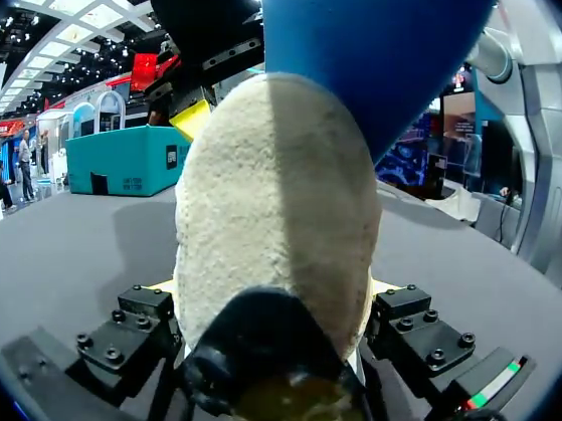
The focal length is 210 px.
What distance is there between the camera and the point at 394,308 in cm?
7.0

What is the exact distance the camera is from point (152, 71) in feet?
12.15

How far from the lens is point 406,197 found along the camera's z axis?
0.46 m

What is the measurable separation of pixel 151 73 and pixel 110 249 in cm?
575.9

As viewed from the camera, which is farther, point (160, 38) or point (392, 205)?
point (160, 38)

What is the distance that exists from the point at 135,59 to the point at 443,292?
614.1 centimetres

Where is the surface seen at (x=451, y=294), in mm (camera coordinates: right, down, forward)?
(148, 76, 129)

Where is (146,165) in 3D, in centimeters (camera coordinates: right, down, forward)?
(-26.0, -8.4, 34.5)

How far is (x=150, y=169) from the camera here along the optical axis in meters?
0.35

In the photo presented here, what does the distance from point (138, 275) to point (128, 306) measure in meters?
0.10

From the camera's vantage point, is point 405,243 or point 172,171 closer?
point 405,243

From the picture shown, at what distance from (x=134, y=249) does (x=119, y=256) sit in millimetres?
21

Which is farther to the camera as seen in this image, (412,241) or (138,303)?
(412,241)

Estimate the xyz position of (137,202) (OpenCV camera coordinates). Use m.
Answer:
(-0.266, -0.012, 0.329)

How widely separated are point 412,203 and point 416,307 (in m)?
0.42

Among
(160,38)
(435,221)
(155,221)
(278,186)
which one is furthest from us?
(160,38)

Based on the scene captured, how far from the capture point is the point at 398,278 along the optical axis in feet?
0.54

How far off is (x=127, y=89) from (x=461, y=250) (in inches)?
237.74

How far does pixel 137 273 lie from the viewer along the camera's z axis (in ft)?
0.49

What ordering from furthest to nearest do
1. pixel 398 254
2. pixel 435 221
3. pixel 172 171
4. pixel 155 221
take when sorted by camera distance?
pixel 172 171 → pixel 435 221 → pixel 155 221 → pixel 398 254

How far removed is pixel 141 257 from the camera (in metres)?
0.17

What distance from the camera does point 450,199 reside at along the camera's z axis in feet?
5.21

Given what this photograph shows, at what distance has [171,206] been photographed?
0.33m
